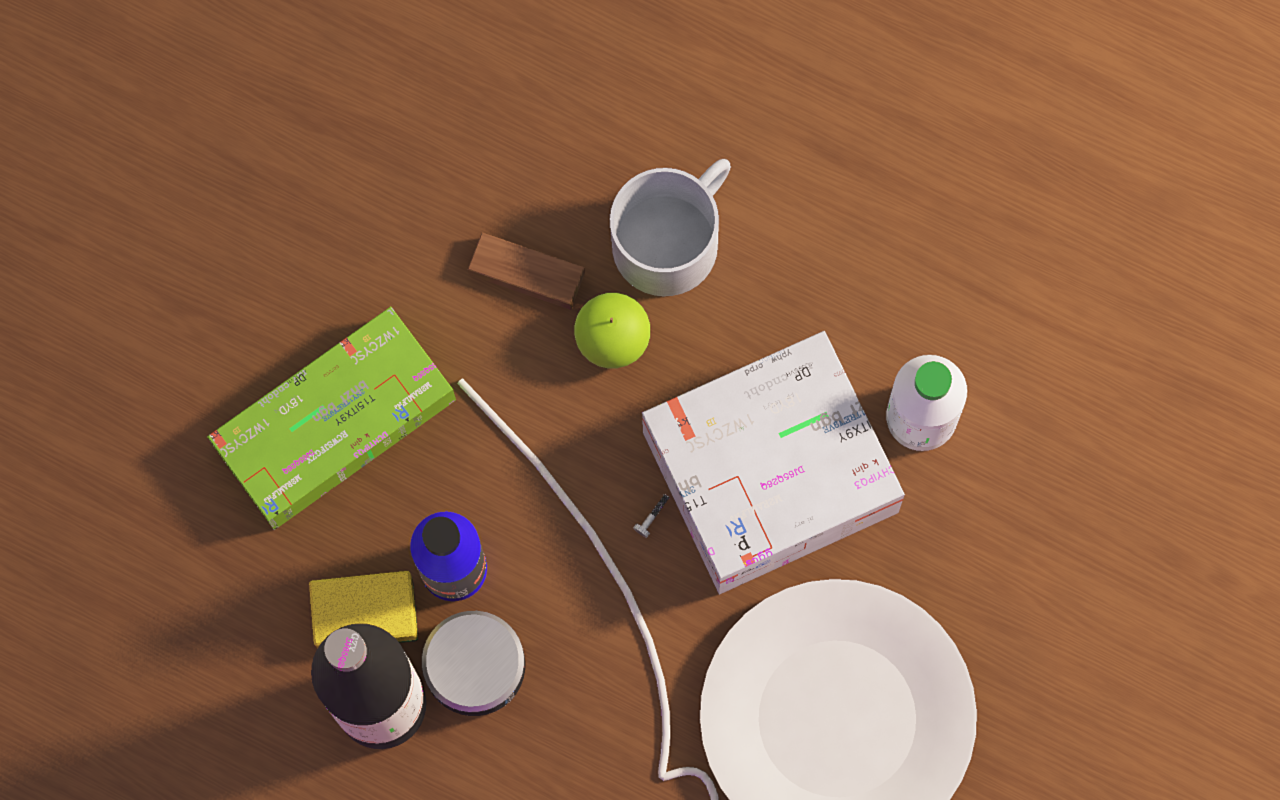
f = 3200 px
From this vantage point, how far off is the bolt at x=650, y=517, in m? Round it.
2.7 m

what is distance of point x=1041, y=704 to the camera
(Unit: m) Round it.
2.7 m

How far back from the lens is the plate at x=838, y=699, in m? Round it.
2.7 m

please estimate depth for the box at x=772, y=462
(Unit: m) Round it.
2.6 m

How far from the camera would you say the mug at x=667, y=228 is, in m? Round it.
2.8 m

